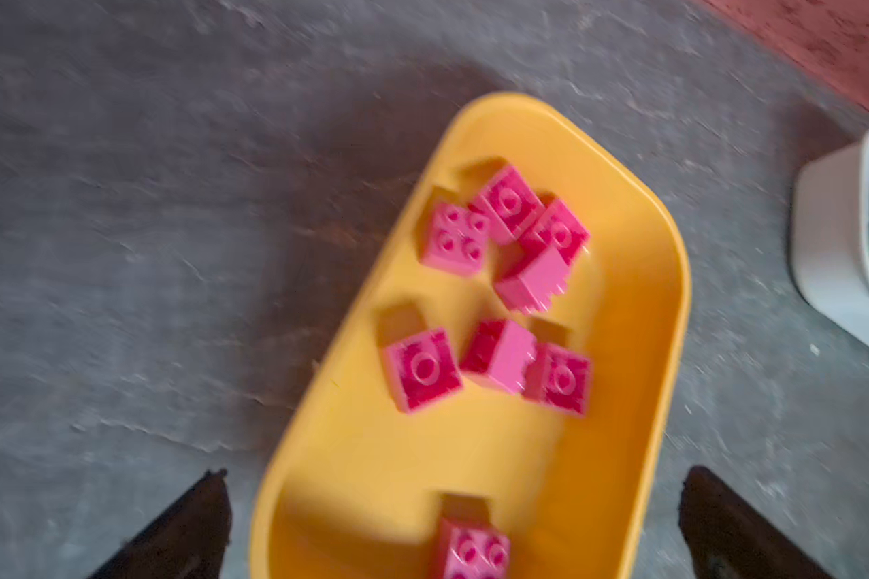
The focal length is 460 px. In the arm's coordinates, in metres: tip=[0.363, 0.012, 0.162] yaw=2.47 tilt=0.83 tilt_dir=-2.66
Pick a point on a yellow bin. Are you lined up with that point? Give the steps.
Yellow bin: pixel (367, 470)
Where the gripper would land if lowered straight down: (329, 426)
Error right in the image ≈ 0.020 m
Error up in the image ≈ -0.020 m
Image right, in the arm's axes = (cos(yaw), sin(yaw)) = (cos(2.47), sin(2.47)) = (-0.783, 0.622)
Image up, in the arm's axes = (-sin(yaw), cos(yaw)) = (-0.622, -0.783)
Move = error right · image right + error up · image up = 0.020 · (-0.783, 0.622) + (-0.020) · (-0.622, -0.783) = (-0.003, 0.028) m
Target = tip + move = (0.363, 0.012) + (-0.003, 0.028) = (0.360, 0.040) m
Distance to move = √((-0.003)² + 0.028²) = 0.028 m
Lined up (within 0.02 m)? 0.028 ≥ 0.02, so no
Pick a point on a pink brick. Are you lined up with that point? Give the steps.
Pink brick: pixel (422, 371)
Where the gripper would land if lowered straight down: (329, 426)
Error right in the image ≈ 0.042 m
Error up in the image ≈ 0.024 m
Image right, in the arm's axes = (cos(yaw), sin(yaw)) = (cos(2.47), sin(2.47)) = (-0.783, 0.622)
Image up, in the arm's axes = (-sin(yaw), cos(yaw)) = (-0.622, -0.783)
Move = error right · image right + error up · image up = 0.042 · (-0.783, 0.622) + 0.024 · (-0.622, -0.783) = (-0.048, 0.007) m
Target = tip + move = (0.363, 0.012) + (-0.048, 0.007) = (0.315, 0.019) m
Distance to move = √((-0.048)² + 0.007²) = 0.049 m
Lined up (within 0.02 m)? 0.049 ≥ 0.02, so no
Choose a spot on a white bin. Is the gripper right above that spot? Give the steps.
White bin: pixel (830, 255)
Where the gripper would land if lowered straight down: (329, 426)
Error right in the image ≈ 0.394 m
Error up in the image ≈ 0.106 m
Image right, in the arm's axes = (cos(yaw), sin(yaw)) = (cos(2.47), sin(2.47)) = (-0.783, 0.622)
Image up, in the arm's axes = (-sin(yaw), cos(yaw)) = (-0.622, -0.783)
Move = error right · image right + error up · image up = 0.394 · (-0.783, 0.622) + 0.106 · (-0.622, -0.783) = (-0.374, 0.162) m
Target = tip + move = (0.363, 0.012) + (-0.374, 0.162) = (-0.011, 0.174) m
Distance to move = √((-0.374)² + 0.162²) = 0.408 m
Lined up (within 0.02 m)? 0.408 ≥ 0.02, so no
